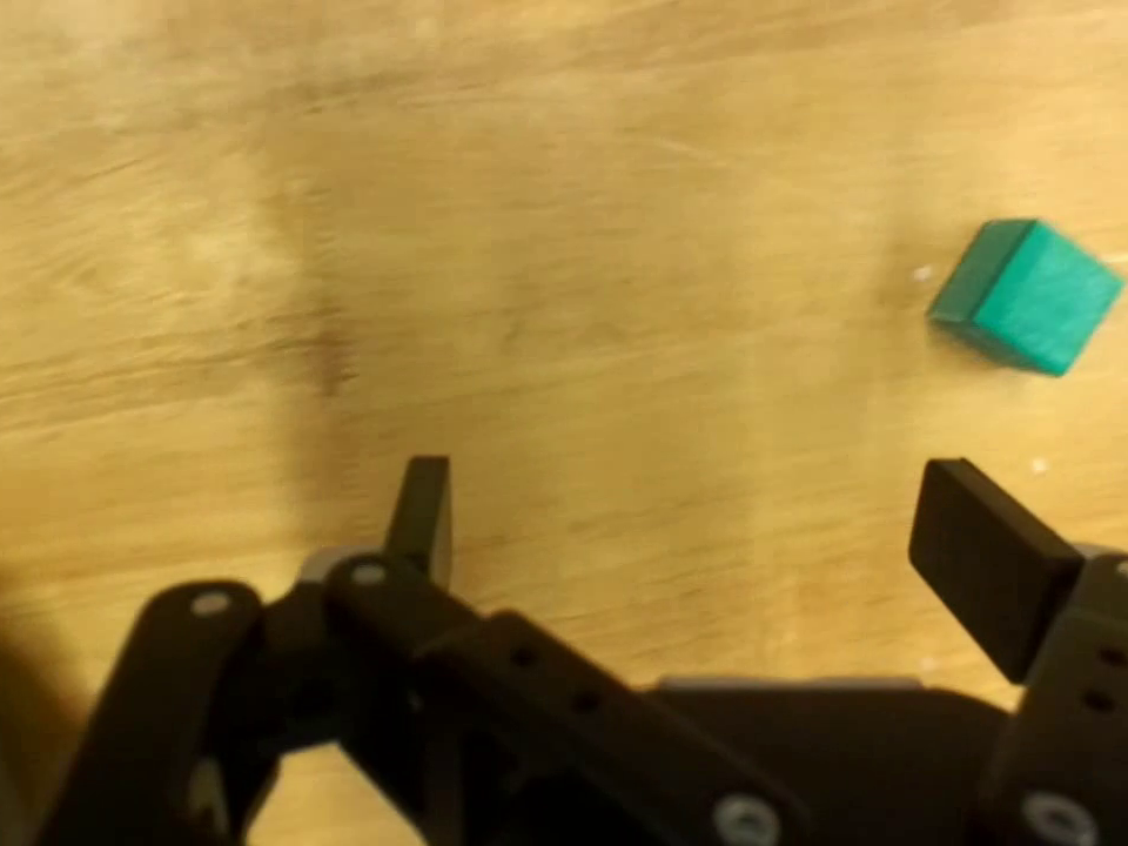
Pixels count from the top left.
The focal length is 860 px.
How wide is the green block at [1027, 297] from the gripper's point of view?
0.041 metres.
